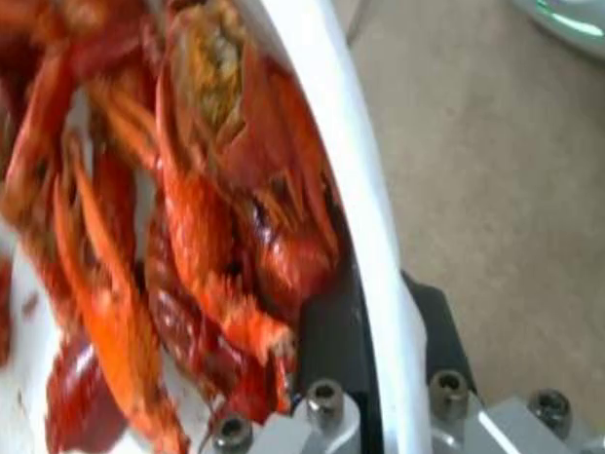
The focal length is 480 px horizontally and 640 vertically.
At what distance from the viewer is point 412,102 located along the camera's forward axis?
40.60 inches

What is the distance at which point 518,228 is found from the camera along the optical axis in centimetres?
87.9

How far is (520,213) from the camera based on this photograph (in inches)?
34.55

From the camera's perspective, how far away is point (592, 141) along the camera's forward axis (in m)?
0.796

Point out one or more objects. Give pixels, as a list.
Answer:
- shrimp (194,230)

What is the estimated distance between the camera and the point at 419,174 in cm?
102.2

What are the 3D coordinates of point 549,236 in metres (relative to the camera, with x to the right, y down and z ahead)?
(0.450, 0.013, 0.840)

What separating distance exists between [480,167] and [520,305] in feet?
0.705

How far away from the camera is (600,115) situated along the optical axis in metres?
0.788

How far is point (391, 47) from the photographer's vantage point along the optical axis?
1.067m

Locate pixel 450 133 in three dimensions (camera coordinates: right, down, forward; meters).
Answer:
(0.309, -0.142, 0.974)

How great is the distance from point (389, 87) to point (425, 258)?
0.986 feet

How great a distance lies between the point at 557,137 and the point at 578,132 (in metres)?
0.034

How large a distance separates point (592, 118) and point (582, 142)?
34 mm

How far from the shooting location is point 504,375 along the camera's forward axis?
2.928ft
